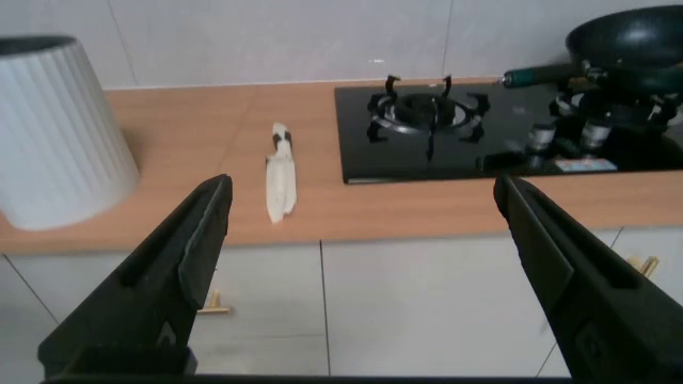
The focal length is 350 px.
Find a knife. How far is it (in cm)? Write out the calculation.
Position in the image: (280, 184)
Opposite edges: (266, 172), (295, 172)
Apparent span = 295 - 266 = 29 px
Actual span ~ 4.2 cm
Depth = focal length * actual span / apparent span = 350 * 4.2 / 29 = 50.7 cm
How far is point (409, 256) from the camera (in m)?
0.51
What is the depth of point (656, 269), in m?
0.54
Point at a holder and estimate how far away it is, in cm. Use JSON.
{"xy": [59, 134], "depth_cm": 39.5}
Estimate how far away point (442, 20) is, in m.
0.88
